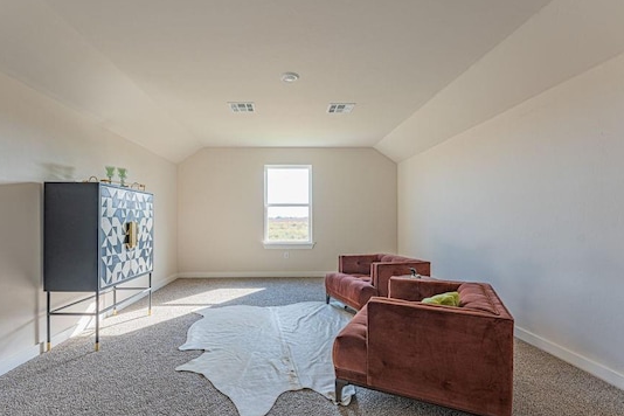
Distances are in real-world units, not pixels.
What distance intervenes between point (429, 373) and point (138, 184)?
13.1 feet

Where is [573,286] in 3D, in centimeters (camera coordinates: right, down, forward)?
(212, 65, 267)

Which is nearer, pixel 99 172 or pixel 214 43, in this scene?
pixel 214 43

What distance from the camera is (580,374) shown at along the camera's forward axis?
2.45 m

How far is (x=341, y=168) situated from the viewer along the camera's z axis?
6.25 m

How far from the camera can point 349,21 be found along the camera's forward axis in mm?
2271

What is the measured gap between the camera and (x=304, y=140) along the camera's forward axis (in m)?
5.60

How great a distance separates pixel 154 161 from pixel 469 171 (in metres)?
4.67

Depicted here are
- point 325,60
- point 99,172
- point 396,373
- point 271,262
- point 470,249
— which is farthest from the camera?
point 271,262

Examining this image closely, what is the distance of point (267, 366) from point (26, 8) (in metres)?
3.00

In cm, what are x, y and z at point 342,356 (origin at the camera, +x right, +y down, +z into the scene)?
(19, 98, 199)

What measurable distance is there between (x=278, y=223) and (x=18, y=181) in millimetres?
4191

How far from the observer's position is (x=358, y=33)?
242cm

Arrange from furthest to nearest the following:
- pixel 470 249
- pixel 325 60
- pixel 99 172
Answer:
pixel 470 249 > pixel 99 172 > pixel 325 60

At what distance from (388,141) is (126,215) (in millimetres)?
4370

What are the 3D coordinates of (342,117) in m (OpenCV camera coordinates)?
(0.41, -1.27, 4.41)

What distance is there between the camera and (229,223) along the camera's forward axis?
19.5 feet

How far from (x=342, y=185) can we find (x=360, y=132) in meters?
1.32

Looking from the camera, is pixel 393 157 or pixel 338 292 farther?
pixel 393 157

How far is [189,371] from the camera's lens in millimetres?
2286

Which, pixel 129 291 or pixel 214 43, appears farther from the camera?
pixel 129 291

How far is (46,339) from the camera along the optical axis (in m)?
2.55

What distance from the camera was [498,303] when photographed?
6.60ft
